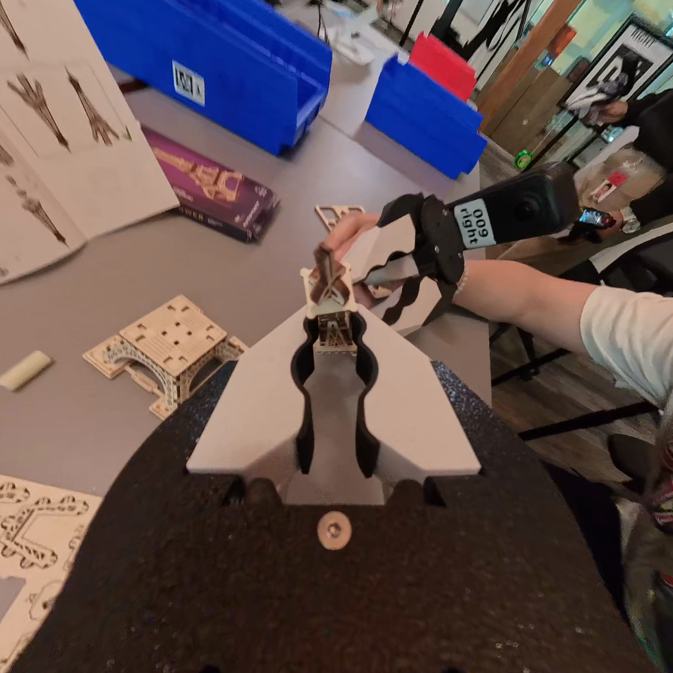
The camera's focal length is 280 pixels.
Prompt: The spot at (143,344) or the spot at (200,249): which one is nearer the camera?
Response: spot at (143,344)

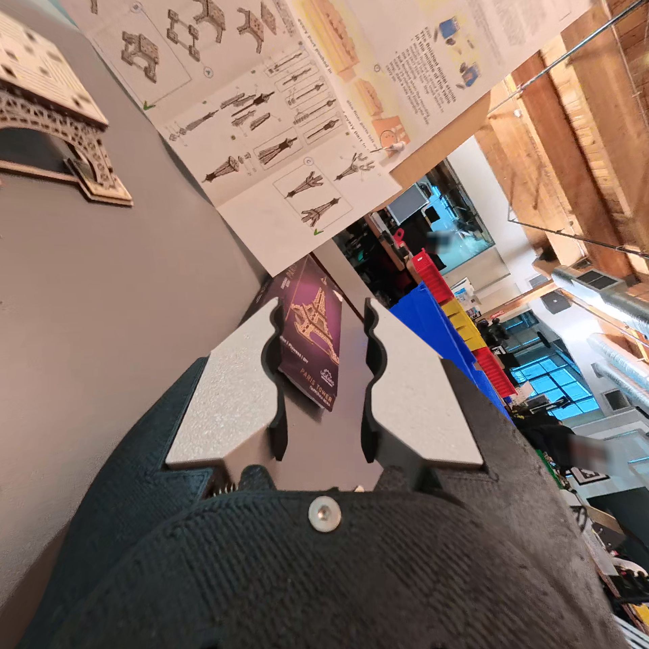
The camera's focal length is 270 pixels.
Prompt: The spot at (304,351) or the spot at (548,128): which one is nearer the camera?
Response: spot at (304,351)

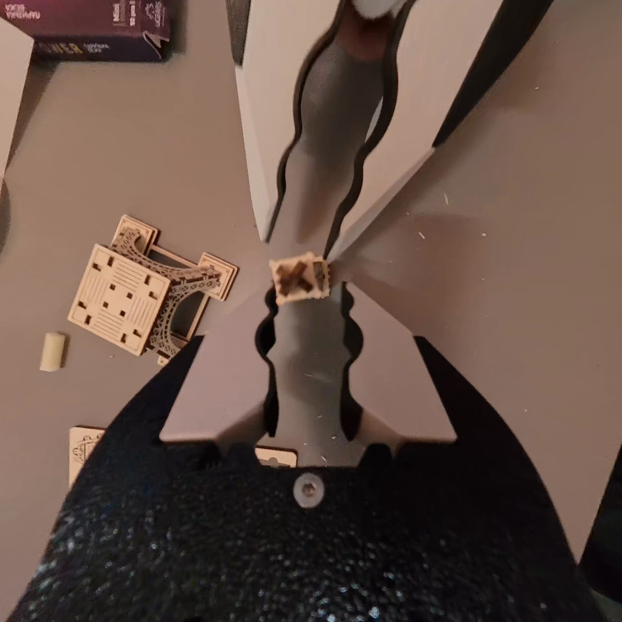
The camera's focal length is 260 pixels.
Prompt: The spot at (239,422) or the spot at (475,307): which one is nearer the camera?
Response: spot at (239,422)

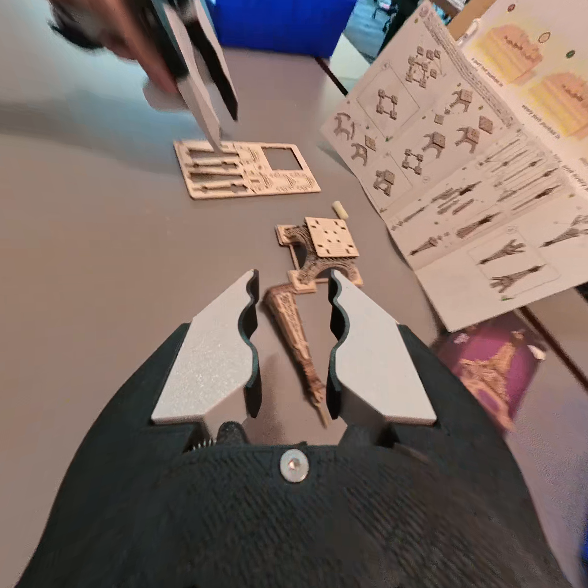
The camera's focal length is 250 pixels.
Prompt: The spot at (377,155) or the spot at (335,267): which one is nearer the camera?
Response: spot at (335,267)

